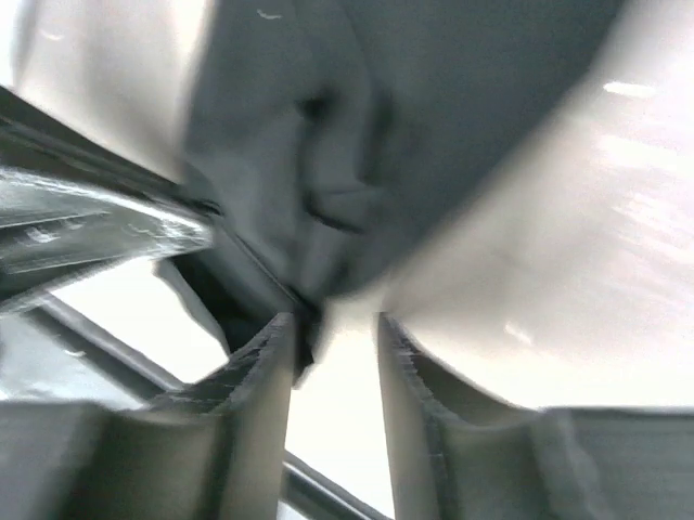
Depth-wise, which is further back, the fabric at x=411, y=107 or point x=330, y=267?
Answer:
I'd go with point x=330, y=267.
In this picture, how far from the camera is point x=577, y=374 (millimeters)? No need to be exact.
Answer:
130 millimetres, roughly.
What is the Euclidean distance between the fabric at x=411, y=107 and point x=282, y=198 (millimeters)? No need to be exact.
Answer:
Estimated: 50 millimetres.
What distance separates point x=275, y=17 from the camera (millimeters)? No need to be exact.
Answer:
Point x=275, y=17 sits about 119 millimetres away.
